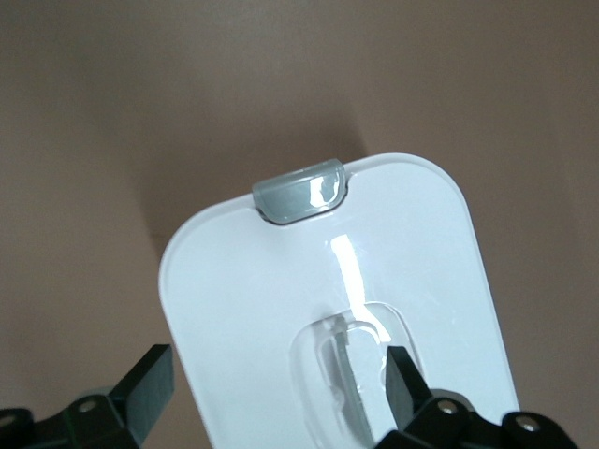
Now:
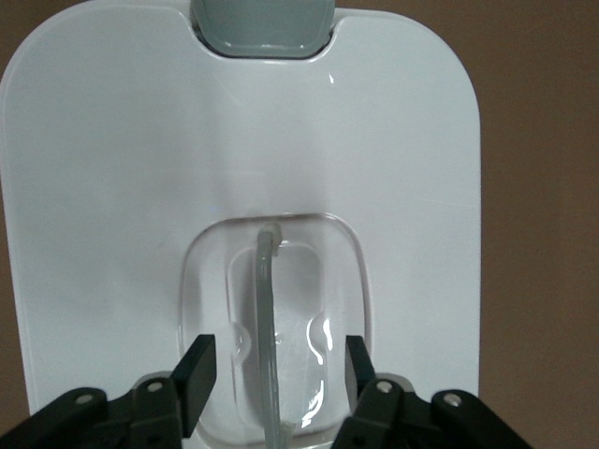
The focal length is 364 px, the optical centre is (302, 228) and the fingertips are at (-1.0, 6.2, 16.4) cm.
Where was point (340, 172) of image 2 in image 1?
[375, 273]
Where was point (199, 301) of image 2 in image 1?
[304, 377]
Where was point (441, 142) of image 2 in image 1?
[441, 232]
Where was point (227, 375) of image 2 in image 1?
[332, 418]
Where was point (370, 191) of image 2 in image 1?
[398, 278]
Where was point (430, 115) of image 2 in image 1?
[429, 216]
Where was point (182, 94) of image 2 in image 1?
[264, 256]
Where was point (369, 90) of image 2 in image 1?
[381, 214]
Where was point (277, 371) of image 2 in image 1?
[365, 409]
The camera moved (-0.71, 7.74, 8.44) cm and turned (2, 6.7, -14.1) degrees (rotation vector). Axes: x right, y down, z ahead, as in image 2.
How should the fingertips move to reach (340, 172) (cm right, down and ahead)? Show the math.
Match in image 1: (375, 273)
Lens distortion: small
With the camera's turn undone = (375, 273) rotated by (-2, -6.7, 14.1) degrees = (318, 296)
Shift in y = 296 − 172 = 124 px
Pixels from centre = 296 − 228 = 68 px
Depth = (focal length × move down − pixels from centre × move ahead) / shift = (364 × 7.74 − 68 × 8.44) / 124 = (2817.36 − 573.92) / 124 = 2243.44 / 124 = 18.1 cm
Right of the camera = (x − centre x) × depth / focal length = (340 − 302) × 18.1 / 364 = 1.9 cm
Down from the camera = (y − centre y) × depth / focal length = (172 − 228) × 18.1 / 364 = -2.8 cm
From the fingertips = (right, down, depth) − fingertips = (1.9, -2.8, 18.1) − (-1.0, 6.2, 16.4) = (2.9, -9.0, 1.7) cm
If I closed now, would that point be between the fingertips? no
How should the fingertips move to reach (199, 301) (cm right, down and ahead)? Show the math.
Match in image 1: (304, 377)
Lens distortion: small
With the camera's turn undone = (304, 377) rotated by (-2, -6.7, 14.1) degrees = (222, 384)
Shift in y = 384 − 301 = 83 px
Pixels from centre = 384 − 228 = 156 px
Depth = (focal length × move down − pixels from centre × move ahead) / shift = (364 × 7.74 − 156 × 8.44) / 83 = (2817.36 − 1316.64) / 83 = 1500.72 / 83 = 18.1 cm
Right of the camera = (x − centre x) × depth / focal length = (199 − 302) × 18.1 / 364 = -5.1 cm
Down from the camera = (y − centre y) × depth / focal length = (301 − 228) × 18.1 / 364 = 3.6 cm
From the fingertips = (right, down, depth) − fingertips = (-5.1, 3.6, 18.1) − (-1.0, 6.2, 16.4) = (-4.1, -2.6, 1.7) cm
If I closed now, would that point be between the fingertips? no
